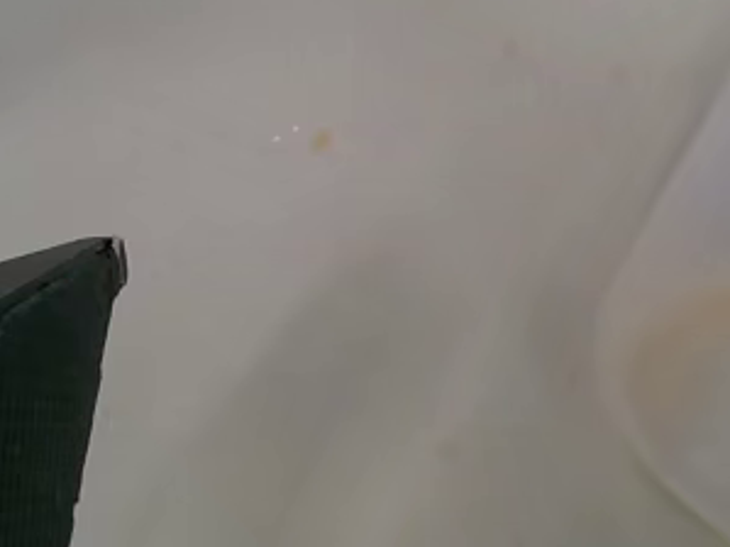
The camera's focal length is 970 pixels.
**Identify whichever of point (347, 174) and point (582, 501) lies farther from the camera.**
point (347, 174)

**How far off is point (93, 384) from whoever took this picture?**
9.7 cm

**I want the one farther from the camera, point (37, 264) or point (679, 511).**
point (679, 511)

